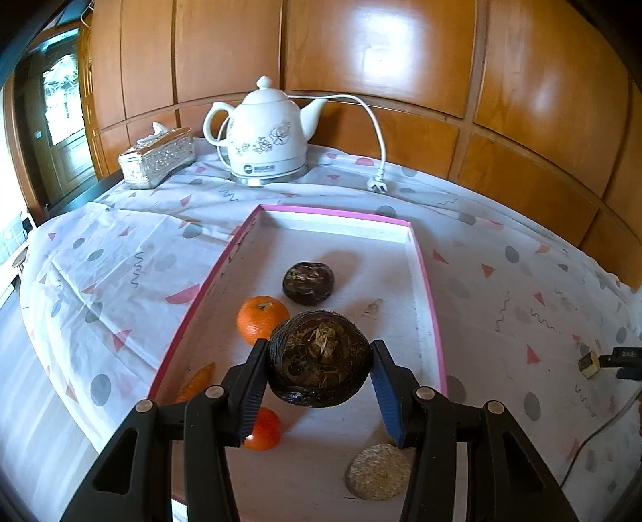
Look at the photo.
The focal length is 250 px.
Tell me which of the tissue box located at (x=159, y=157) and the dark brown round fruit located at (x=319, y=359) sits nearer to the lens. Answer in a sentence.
The dark brown round fruit is nearer.
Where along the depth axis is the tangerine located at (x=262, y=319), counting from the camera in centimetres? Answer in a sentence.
It's 16.7 cm away.
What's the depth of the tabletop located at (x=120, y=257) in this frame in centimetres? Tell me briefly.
About 26.6 cm from the camera.
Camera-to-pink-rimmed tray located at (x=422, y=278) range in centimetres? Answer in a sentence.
The camera is 21.5 cm from the pink-rimmed tray located at (x=422, y=278).
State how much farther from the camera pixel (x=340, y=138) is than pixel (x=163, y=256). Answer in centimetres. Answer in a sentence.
That's about 19.2 cm.
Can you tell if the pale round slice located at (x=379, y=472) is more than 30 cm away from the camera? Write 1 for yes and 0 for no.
0
